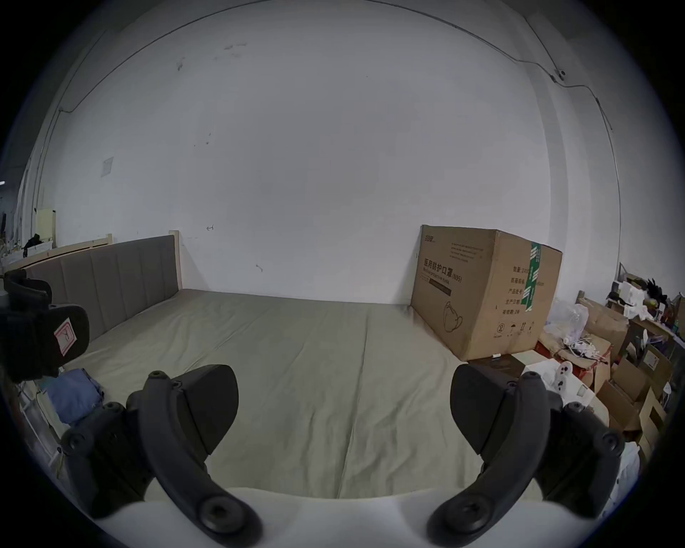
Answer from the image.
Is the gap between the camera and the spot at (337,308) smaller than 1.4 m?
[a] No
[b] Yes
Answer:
b
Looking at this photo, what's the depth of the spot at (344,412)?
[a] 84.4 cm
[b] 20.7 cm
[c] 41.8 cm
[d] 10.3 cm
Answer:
c
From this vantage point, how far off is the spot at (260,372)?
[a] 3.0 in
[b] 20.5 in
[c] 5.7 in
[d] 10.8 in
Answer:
b
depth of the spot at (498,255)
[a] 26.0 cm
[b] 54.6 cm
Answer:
b
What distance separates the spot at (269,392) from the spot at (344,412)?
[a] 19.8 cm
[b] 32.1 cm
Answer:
a
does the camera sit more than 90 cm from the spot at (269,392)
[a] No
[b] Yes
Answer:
a
